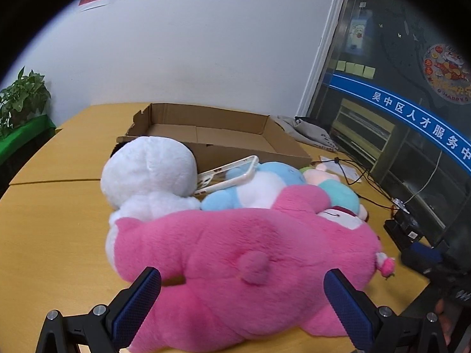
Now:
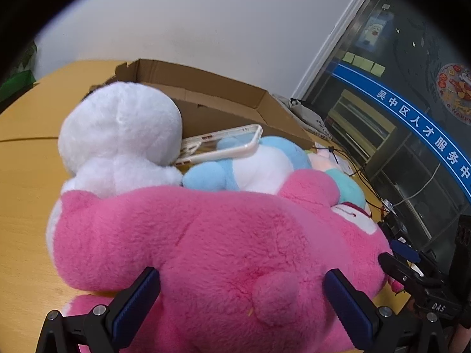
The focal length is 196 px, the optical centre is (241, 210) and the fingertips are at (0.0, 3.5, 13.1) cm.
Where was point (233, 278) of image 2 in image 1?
[227, 256]
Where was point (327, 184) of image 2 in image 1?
[314, 194]
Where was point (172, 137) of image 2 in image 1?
[189, 175]
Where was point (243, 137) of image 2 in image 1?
[244, 166]
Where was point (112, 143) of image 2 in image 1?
[146, 184]
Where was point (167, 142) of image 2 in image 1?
[186, 179]
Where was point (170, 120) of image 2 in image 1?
[186, 164]
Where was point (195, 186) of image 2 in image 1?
[210, 208]
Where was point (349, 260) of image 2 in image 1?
[327, 249]
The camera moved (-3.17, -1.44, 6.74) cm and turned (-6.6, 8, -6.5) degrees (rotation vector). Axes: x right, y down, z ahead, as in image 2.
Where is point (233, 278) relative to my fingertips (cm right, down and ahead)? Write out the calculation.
Same point in image 1: (227, 256)
Lens distortion: small
With the camera's turn undone = (227, 256) rotated by (6.6, -8, 6.5) degrees = (196, 230)
Shift in y = 230 - 278 = -48 px
Pixels from centre = 230 - 210 = 20 px
Depth = (focal length · move down - pixels from centre · move ahead) / shift = (196 · (-1.44) - 20 · 6.74) / (-48) = (-282.24 - 134.8) / (-48) = -417.04 / (-48) = 8.7 cm
Right of the camera = (x - centre x) · depth / focal length = (233 - 241) · 8.7 / 196 = -0.4 cm
Down from the camera = (y - centre y) · depth / focal length = (278 - 210) · 8.7 / 196 = 3.0 cm
Offset = (right, down, depth) - fingertips = (-0.4, 3.0, 8.7) - (0.0, 3.5, 13.1) = (-0.4, -0.5, -4.4) cm
If I closed now, would that point be between the fingertips? maybe
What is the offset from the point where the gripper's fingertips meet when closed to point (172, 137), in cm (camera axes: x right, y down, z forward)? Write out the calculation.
Same point in image 1: (189, 175)
Lens distortion: too large to triangulate
Estimated depth ≈ 20.1 cm
Right of the camera ≈ -7.8 cm
Down from the camera ≈ -8.3 cm
Offset = (right, down, depth) - fingertips = (-7.8, -8.3, 20.1) - (0.0, 3.5, 13.1) = (-7.8, -11.8, 7.0) cm
If I closed now, would that point be between the fingertips? no
